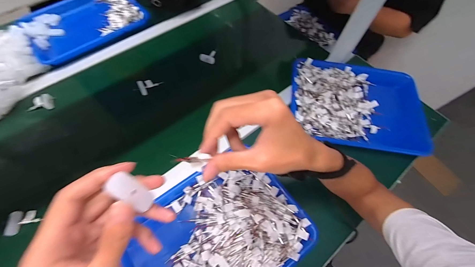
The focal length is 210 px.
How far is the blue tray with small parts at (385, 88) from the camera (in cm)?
51.9
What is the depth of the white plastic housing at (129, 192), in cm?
17.3
